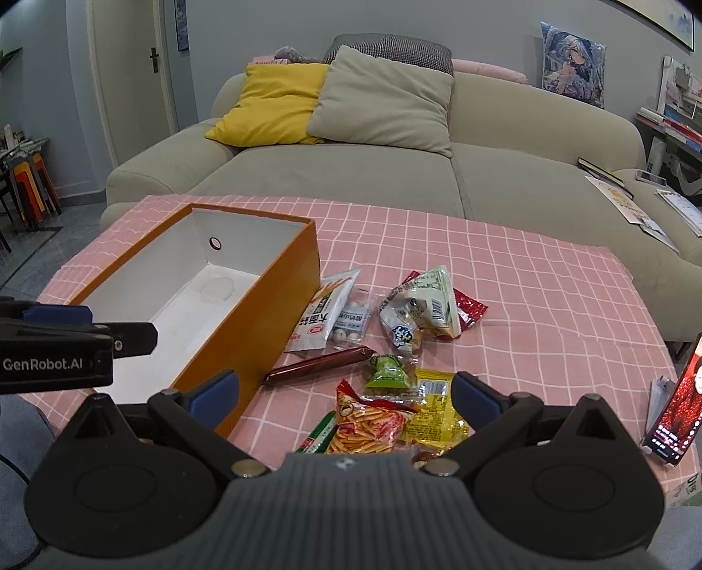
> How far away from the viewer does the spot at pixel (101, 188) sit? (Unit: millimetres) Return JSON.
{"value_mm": 1782}
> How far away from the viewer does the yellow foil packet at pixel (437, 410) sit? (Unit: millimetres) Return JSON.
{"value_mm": 298}
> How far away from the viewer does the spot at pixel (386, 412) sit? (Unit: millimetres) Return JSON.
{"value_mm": 264}
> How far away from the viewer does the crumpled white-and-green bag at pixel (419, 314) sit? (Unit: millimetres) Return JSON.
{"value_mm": 347}
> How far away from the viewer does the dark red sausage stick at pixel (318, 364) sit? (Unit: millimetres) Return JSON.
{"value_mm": 327}
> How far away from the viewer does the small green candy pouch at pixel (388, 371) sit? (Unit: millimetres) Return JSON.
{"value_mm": 303}
